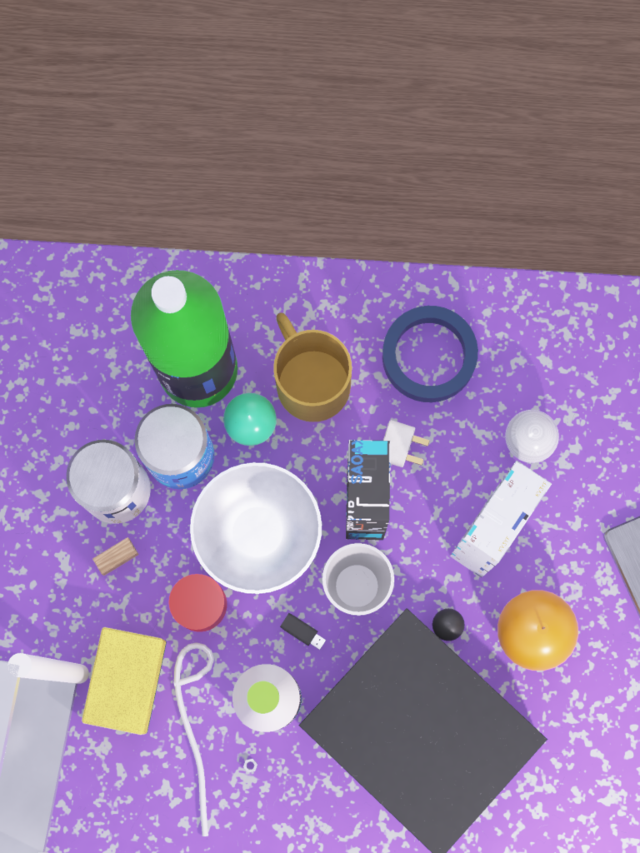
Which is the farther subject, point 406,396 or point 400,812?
point 406,396

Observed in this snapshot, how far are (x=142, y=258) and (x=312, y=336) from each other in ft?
0.759

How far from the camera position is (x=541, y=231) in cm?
257.2

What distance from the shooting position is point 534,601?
1562mm

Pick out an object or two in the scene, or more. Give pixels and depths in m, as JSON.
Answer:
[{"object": "ball", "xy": [448, 624], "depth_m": 1.591}, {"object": "bottle", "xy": [267, 698], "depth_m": 1.415}]

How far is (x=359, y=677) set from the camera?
1549 mm

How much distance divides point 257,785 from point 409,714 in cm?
18.5

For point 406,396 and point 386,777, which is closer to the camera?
point 386,777

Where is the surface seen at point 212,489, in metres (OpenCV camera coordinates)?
(-0.114, 0.067, 1.621)

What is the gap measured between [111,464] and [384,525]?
284 mm

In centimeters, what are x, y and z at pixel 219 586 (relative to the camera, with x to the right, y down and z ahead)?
(-10.5, 16.7, 159.7)

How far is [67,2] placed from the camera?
2654mm

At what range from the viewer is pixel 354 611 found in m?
1.537

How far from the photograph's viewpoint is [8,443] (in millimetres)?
1664

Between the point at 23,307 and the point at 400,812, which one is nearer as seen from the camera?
the point at 400,812

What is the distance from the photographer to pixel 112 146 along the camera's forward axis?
8.547 ft

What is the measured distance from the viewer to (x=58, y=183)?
2593 mm

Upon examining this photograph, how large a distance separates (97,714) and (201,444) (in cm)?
29.9
